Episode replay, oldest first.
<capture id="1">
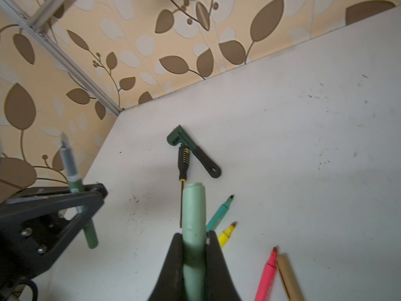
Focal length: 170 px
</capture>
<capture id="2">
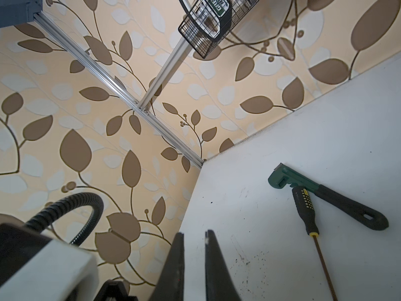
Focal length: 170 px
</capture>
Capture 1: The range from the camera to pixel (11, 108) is 21.0 inches.
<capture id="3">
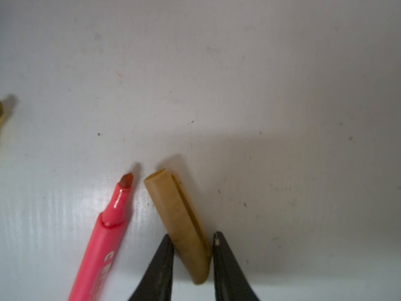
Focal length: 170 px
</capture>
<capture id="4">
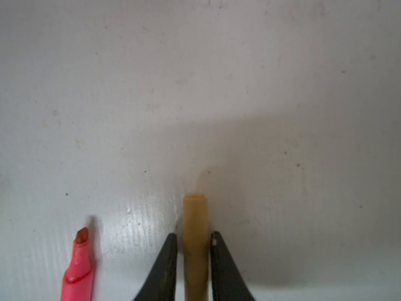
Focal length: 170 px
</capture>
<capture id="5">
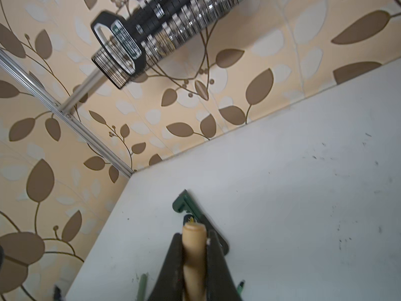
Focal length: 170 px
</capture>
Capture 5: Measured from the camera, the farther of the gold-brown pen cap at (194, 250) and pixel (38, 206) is pixel (38, 206).
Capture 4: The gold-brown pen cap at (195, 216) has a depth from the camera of 3.5 inches.
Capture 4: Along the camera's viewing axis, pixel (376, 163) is 3.6 inches out.
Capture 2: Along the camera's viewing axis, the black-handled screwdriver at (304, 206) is 12.9 inches out.
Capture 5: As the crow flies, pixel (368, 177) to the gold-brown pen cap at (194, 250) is 14.0 inches.
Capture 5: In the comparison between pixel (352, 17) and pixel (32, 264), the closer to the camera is pixel (352, 17).
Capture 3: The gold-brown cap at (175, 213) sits 3.3 inches from the camera.
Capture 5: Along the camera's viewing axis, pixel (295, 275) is 10.4 inches out.
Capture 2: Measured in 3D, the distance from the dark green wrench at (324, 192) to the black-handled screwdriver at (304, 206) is 1.7 inches.
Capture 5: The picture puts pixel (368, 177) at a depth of 11.7 inches.
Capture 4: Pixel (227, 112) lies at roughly 3.5 inches from the camera.
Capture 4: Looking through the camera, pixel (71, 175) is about 3.7 inches away.
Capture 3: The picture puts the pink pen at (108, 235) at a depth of 3.2 inches.
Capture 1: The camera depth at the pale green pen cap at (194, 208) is 3.4 inches.
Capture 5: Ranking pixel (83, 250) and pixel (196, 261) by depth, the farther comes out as pixel (83, 250).
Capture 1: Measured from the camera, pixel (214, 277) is 2.6 inches away.
